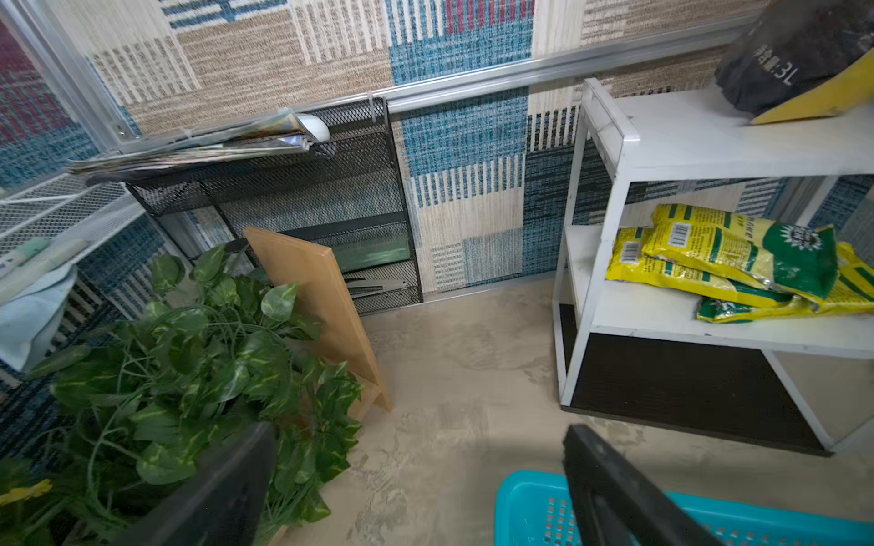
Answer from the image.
Input: If a printed copy of the photo were rotated by 180 degrees once, where would the bag near (763, 253) be, left or right?
Output: left
Input: Assuming x increases rightward, does the bag near (763, 253) have a larger x-coordinate than the image's centre pixel?
Output: yes
